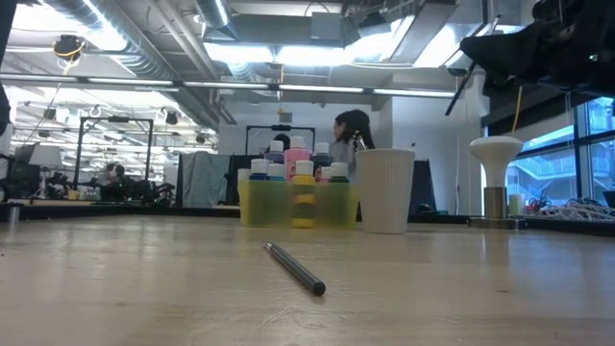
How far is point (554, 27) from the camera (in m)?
0.376
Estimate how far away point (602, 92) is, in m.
0.374
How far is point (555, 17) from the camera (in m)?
0.373
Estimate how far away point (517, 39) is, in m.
0.370
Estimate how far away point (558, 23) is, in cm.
36.9
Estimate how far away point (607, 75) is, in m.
0.357
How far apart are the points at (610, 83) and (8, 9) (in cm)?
74.1
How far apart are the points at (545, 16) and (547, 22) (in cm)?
0.9
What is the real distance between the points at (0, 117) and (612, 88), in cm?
74.4
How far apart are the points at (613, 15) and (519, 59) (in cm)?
12.8
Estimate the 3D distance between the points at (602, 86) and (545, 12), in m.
0.111
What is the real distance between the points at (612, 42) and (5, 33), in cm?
75.6
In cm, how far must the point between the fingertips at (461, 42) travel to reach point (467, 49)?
1.2
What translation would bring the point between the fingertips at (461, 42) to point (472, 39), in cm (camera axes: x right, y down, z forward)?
0.9, 0.0, -0.9
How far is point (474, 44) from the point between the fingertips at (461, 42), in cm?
1.6
